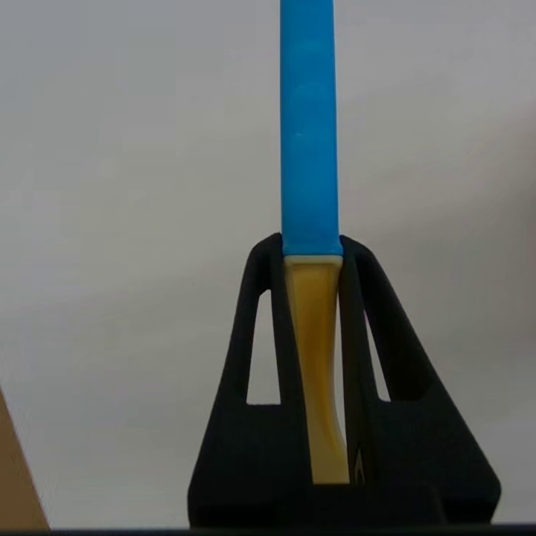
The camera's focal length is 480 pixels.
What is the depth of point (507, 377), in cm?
24.5
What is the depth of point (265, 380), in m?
0.273
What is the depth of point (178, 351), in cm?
28.4
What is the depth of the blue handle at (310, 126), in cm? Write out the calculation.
True size ≈ 1.3 cm
Edges: (280, 128), (336, 126)
Apparent size = √((336 − 280)² + (128 − 126)²) = 56 px
Depth = focal length × true size ÷ apparent size = 480 × 1.3 ÷ 56 = 11.1 cm
